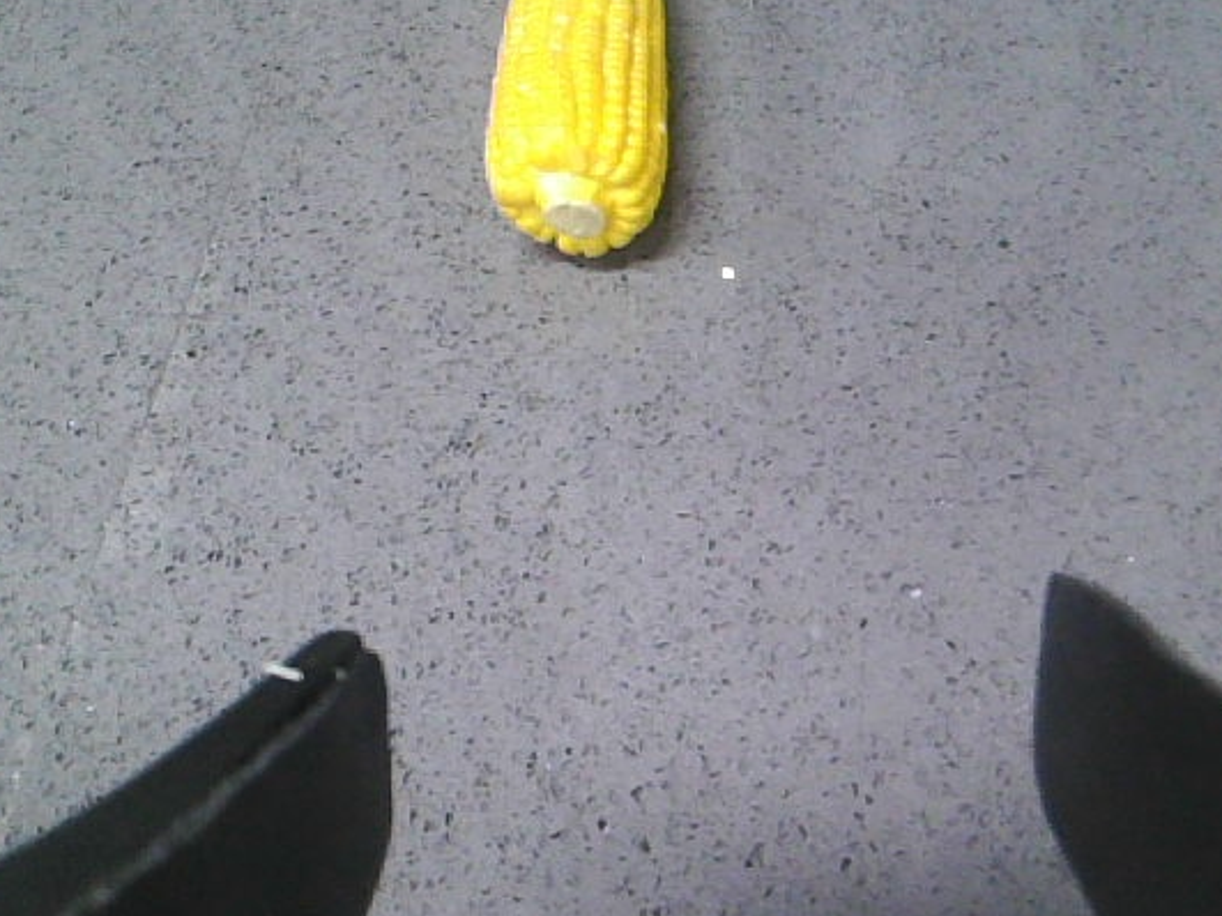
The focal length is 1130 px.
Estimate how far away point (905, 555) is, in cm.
27.7
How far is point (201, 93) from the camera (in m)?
0.38
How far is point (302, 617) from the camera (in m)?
0.27
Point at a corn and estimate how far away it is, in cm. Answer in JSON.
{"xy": [578, 100], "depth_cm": 30.9}
